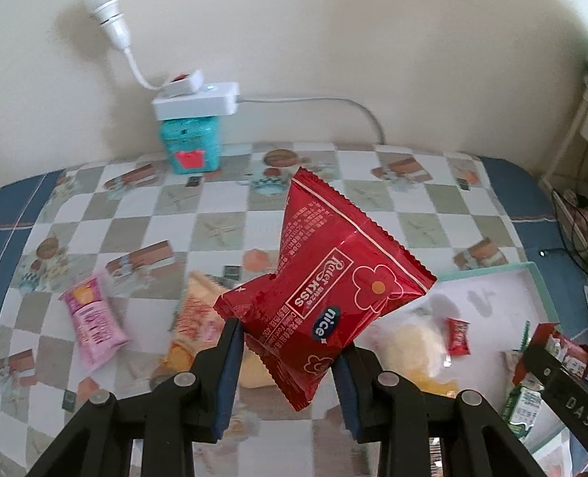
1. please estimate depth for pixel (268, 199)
37.7 cm.
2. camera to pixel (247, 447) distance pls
20.0 cm.
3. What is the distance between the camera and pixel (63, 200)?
37.4 cm.
